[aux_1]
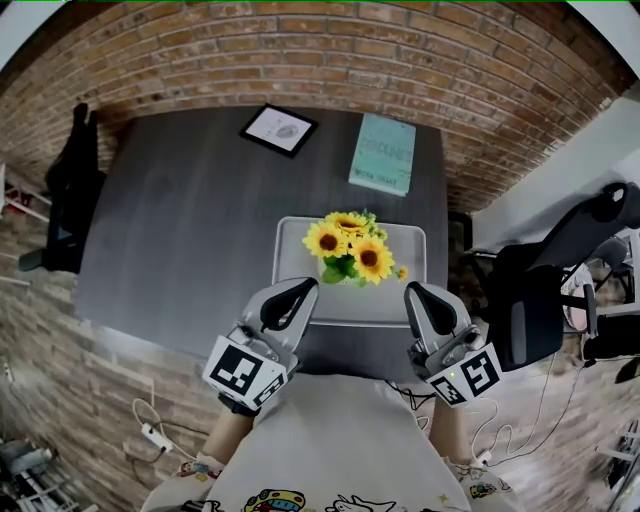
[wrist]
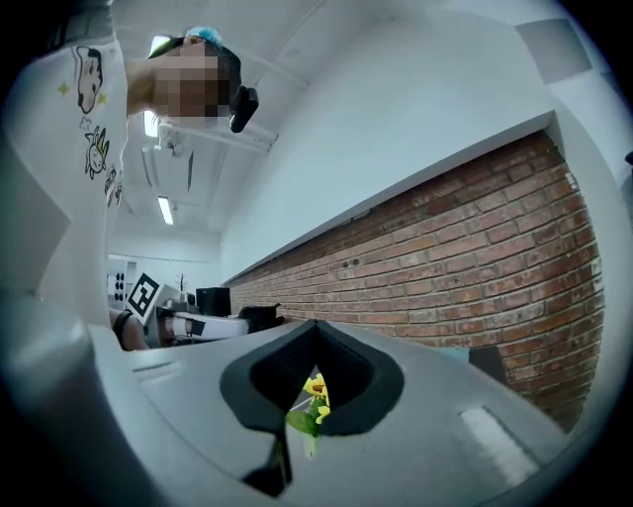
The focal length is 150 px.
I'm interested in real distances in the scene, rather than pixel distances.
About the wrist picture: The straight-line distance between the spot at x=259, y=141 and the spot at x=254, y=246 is 4.0 feet.
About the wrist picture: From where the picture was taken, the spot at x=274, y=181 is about 4.4 feet away.
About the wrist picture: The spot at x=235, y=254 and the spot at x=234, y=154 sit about 5.1 feet from each other.
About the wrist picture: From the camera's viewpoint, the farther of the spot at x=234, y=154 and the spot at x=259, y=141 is the spot at x=234, y=154.
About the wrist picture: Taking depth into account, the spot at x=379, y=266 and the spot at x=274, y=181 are 3.9 feet apart.
